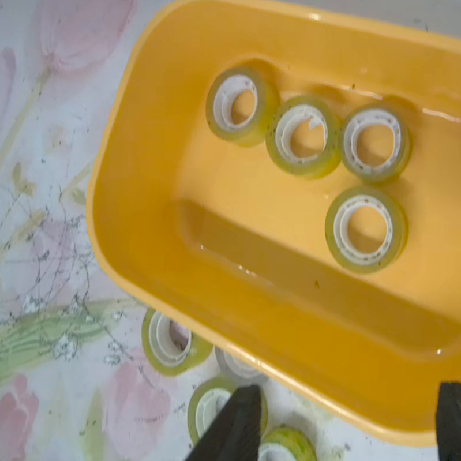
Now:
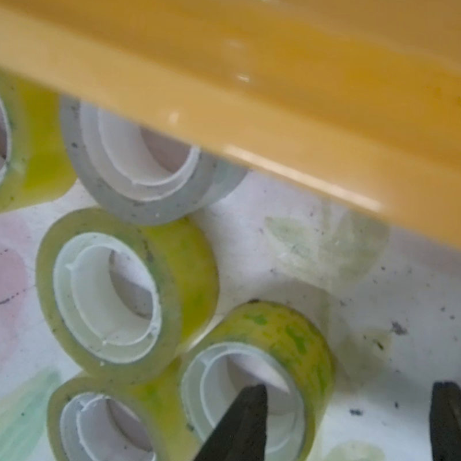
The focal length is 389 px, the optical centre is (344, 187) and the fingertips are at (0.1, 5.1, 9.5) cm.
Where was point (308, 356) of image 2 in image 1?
[305, 454]
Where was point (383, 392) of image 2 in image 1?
out of view
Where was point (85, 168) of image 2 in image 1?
[222, 360]
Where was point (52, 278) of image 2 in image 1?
[195, 410]
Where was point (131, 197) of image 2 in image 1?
[239, 374]
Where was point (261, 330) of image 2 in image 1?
[285, 439]
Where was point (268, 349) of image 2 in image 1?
[288, 448]
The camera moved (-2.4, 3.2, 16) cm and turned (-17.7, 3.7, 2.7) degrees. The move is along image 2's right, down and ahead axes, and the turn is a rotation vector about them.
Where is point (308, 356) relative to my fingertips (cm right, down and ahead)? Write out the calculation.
In image 1: (305, 454)
Lens distortion: small, but non-square pixels can throw off triangulation
Depth ≈ 10.1 cm
Right of the camera ≈ -0.9 cm
Down from the camera ≈ 4.1 cm
Offset = (right, down, depth) − fingertips = (-0.9, 4.1, 10.1) − (0.1, 5.1, 9.5) = (-1.0, -1.0, 0.6) cm
Would closing now pinch that exact spot? maybe
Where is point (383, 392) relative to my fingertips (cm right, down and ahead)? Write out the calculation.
In image 1: out of view, so can't triangulate
Depth ≈ 11.1 cm
Right of the camera ≈ 1.1 cm
Down from the camera ≈ 5.5 cm
Offset = (right, down, depth) − fingertips = (1.1, 5.5, 11.1) − (0.1, 5.1, 9.5) = (1.0, 0.4, 1.6) cm
Would closing now pinch that exact spot? maybe
